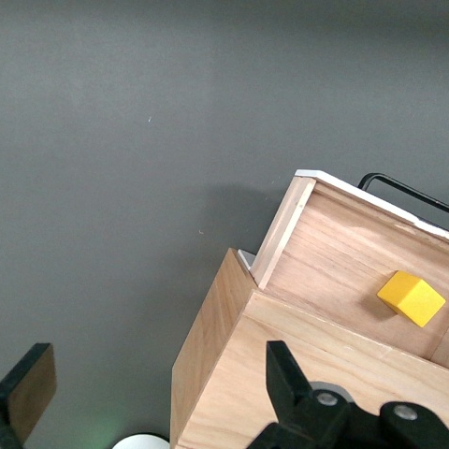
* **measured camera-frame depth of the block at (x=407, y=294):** 0.475 m
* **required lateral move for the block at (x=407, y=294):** Right
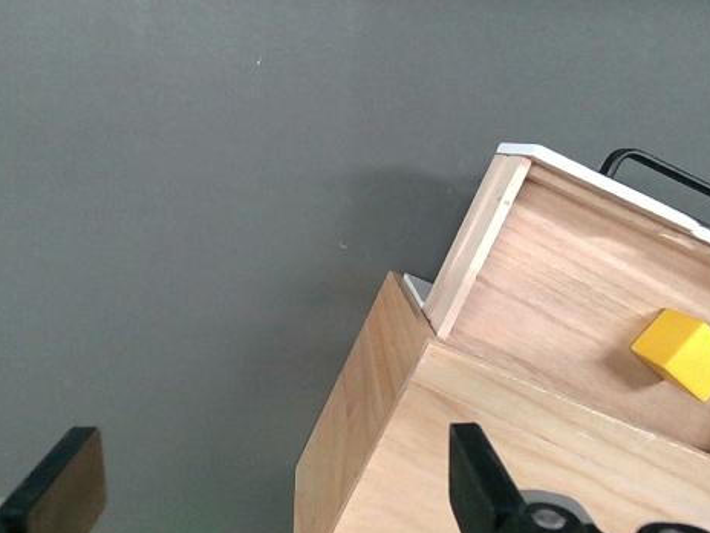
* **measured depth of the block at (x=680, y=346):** 0.475 m
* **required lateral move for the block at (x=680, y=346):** Right
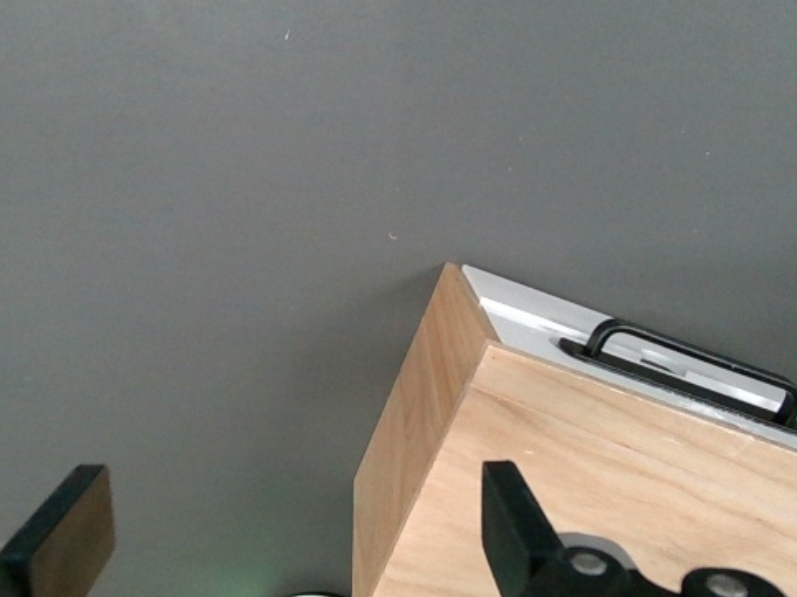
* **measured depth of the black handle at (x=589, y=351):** 0.464 m
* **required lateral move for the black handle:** Right
